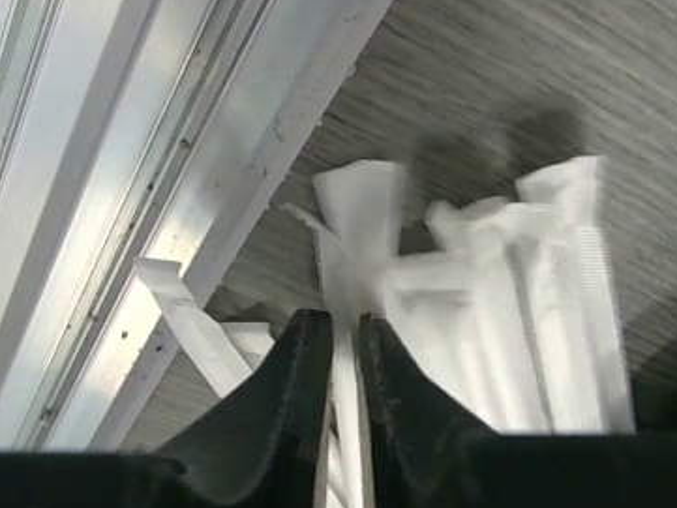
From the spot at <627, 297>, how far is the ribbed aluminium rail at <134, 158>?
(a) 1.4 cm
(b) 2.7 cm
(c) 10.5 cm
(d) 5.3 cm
c
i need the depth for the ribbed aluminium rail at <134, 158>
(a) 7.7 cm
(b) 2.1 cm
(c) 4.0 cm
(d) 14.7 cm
d
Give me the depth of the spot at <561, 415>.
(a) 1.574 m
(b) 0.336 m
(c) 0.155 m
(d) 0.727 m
c
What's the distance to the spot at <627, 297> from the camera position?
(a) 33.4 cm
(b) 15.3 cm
b
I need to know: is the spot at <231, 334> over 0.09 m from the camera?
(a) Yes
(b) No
a
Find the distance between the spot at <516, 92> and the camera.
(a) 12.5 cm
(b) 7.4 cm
a
